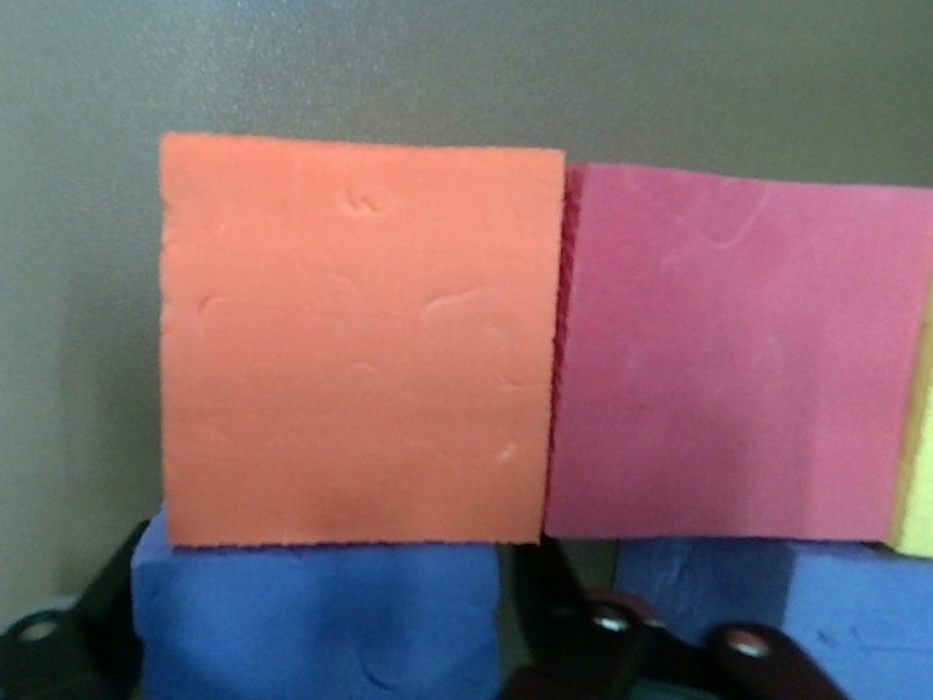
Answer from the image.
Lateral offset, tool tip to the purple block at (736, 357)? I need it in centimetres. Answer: Best guess: 6.2 cm right.
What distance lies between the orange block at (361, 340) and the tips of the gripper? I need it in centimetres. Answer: About 8.7 cm straight-line.
